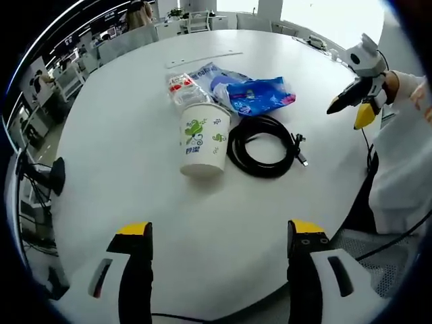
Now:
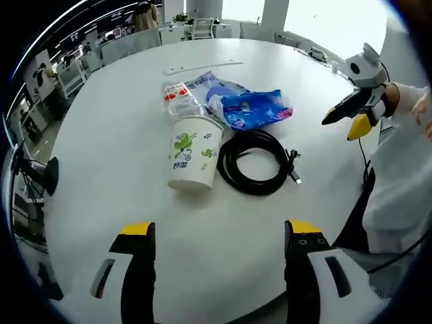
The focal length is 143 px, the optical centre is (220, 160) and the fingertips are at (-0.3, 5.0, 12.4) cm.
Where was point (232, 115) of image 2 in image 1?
[238, 102]
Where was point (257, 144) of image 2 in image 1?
[263, 129]
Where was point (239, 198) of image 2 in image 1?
[250, 181]
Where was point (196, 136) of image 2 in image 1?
[206, 122]
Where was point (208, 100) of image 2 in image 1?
[212, 89]
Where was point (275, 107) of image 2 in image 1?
[278, 94]
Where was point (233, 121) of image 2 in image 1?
[240, 107]
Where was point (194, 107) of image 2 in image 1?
[200, 96]
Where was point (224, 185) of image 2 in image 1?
[234, 169]
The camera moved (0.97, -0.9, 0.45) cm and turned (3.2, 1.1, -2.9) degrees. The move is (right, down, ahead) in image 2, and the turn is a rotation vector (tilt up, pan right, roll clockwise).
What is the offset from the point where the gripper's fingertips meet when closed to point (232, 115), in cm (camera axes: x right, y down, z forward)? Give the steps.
In image 1: (238, 102)
Lens distortion: small
With the camera's turn undone = (238, 102) rotated by (-3.2, -1.1, 2.9) degrees = (238, 112)
Shift in x = 238 - 232 = 6 px, too small to triangulate
Depth ≈ 22.1 cm
Right of the camera ≈ 1.9 cm
Down from the camera ≈ -7.3 cm
Offset = (right, down, depth) - fingertips = (1.9, -7.3, 22.1) - (-0.3, 5.0, 12.4) = (2.2, -12.3, 9.7) cm
Would closing now pinch that exact spot? no
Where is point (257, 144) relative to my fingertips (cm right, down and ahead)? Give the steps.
In image 1: (263, 129)
Lens distortion: small
With the camera's turn undone = (263, 129) rotated by (-3.2, -1.1, 2.9) degrees = (261, 140)
Shift in x = 261 - 257 = 4 px, too small to triangulate
Depth ≈ 23.0 cm
Right of the camera ≈ 6.1 cm
Down from the camera ≈ -2.7 cm
Offset = (right, down, depth) - fingertips = (6.1, -2.7, 23.0) - (-0.3, 5.0, 12.4) = (6.4, -7.7, 10.6) cm
Would closing now pinch that exact spot? no
